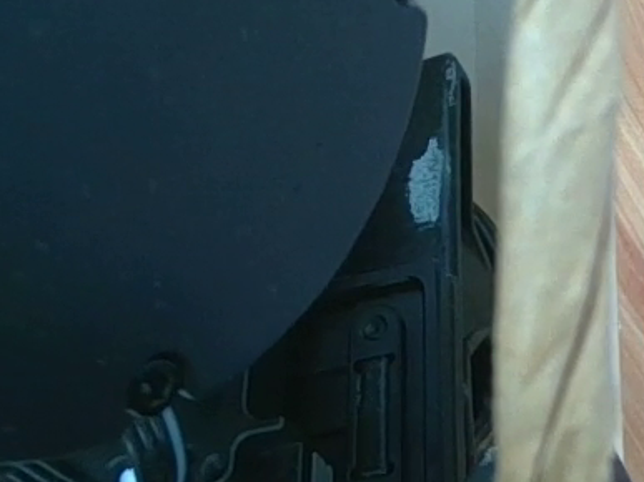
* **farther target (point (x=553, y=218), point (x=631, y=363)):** Point (x=631, y=363).
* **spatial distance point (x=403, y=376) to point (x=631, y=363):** 25.1 cm.
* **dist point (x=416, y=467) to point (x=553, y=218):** 8.2 cm.
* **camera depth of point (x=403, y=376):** 16.1 cm.
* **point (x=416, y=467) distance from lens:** 15.4 cm.
